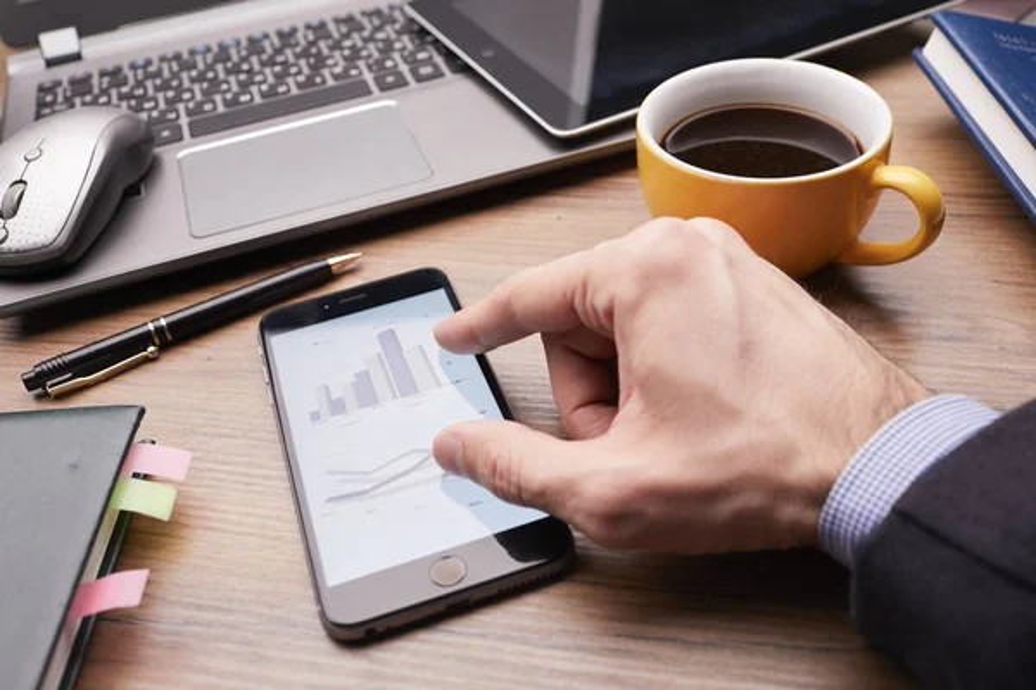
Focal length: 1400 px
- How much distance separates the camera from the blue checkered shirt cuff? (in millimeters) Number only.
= 415
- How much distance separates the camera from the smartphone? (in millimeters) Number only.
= 470
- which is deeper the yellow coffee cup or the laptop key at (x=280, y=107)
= laptop key
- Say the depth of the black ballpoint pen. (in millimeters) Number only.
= 523
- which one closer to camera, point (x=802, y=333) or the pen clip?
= point (x=802, y=333)
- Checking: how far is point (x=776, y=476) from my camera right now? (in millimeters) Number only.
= 413
